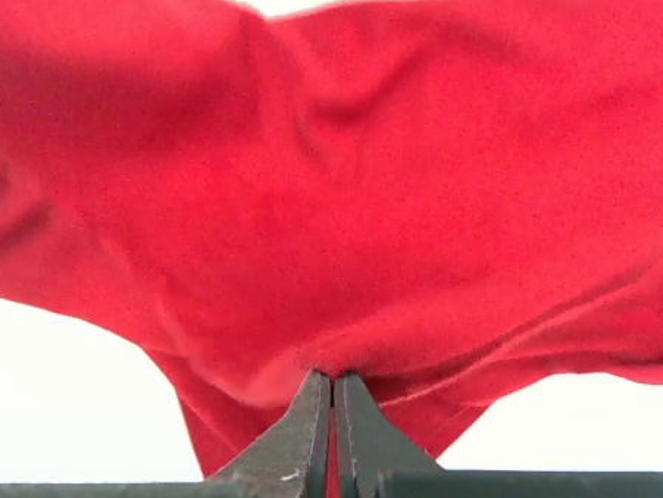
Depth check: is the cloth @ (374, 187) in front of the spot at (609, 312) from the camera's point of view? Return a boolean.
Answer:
False
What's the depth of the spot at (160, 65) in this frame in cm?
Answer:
27.8 cm.
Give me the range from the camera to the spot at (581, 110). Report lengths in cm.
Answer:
26.6 cm.
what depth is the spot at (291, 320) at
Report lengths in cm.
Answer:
27.5 cm.
